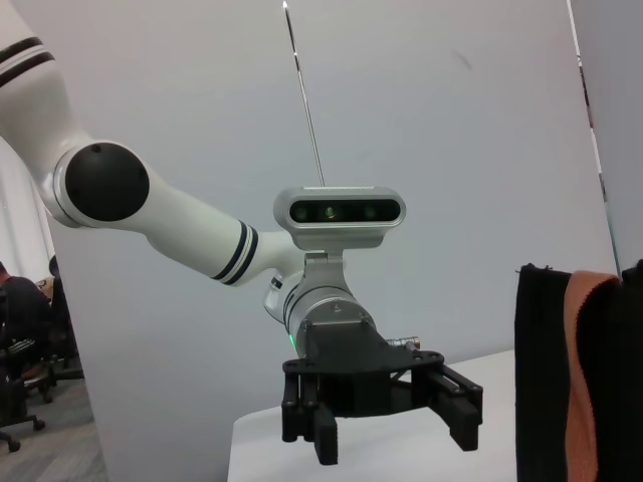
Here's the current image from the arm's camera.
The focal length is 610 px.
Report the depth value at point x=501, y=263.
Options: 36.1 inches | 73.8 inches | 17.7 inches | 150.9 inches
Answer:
36.1 inches
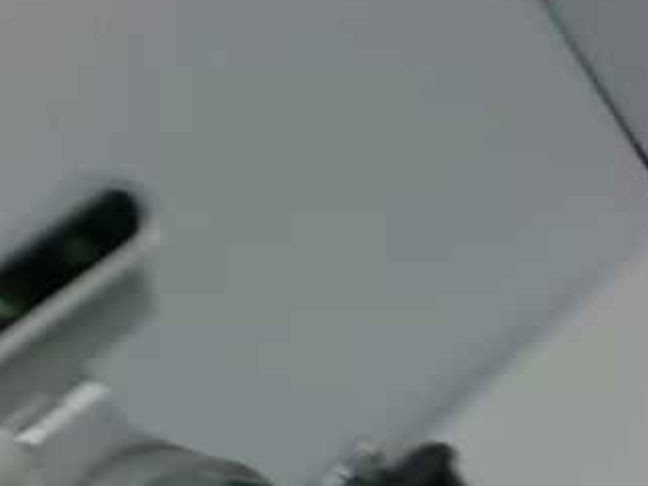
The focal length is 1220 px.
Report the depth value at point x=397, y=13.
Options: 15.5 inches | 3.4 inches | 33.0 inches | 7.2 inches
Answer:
33.0 inches
